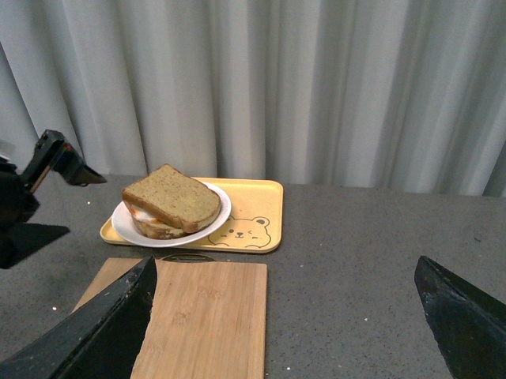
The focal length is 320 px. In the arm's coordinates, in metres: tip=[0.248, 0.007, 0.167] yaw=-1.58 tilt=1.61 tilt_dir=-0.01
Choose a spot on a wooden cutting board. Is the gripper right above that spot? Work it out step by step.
Wooden cutting board: pixel (206, 328)
Going straight down, the gripper lands: below the picture
Gap right in the picture ≈ -0.071 m
Gap up in the picture ≈ 0.175 m
Picture right, in the arm's axes = (cos(yaw), sin(yaw)) = (cos(-1.58), sin(-1.58)) = (-0.009, -1.000)
Picture up, in the arm's axes = (-sin(yaw), cos(yaw)) = (1.000, -0.009)
Move = gap right · picture right + gap up · picture up = -0.071 · (-0.009, -1.000) + 0.175 · (1.000, -0.009) = (0.176, 0.069) m
Target = tip + move = (0.248, 0.007) + (0.176, 0.069) = (0.424, 0.076) m
Distance to move = √(0.176² + 0.069²) = 0.189 m
Lined up (within 0.02 m)? 0.189 ≥ 0.02, so no
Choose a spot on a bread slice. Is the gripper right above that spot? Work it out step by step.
Bread slice: pixel (182, 201)
Going straight down, the gripper lands: below the picture
Gap right in the picture ≈ -0.131 m
Gap up in the picture ≈ 0.377 m
Picture right, in the arm's axes = (cos(yaw), sin(yaw)) = (cos(-1.58), sin(-1.58)) = (-0.009, -1.000)
Picture up, in the arm's axes = (-sin(yaw), cos(yaw)) = (1.000, -0.009)
Move = gap right · picture right + gap up · picture up = -0.131 · (-0.009, -1.000) + 0.377 · (1.000, -0.009) = (0.378, 0.128) m
Target = tip + move = (0.248, 0.007) + (0.378, 0.128) = (0.626, 0.135) m
Distance to move = √(0.378² + 0.128²) = 0.399 m
Lined up (within 0.02 m)? 0.399 ≥ 0.02, so no
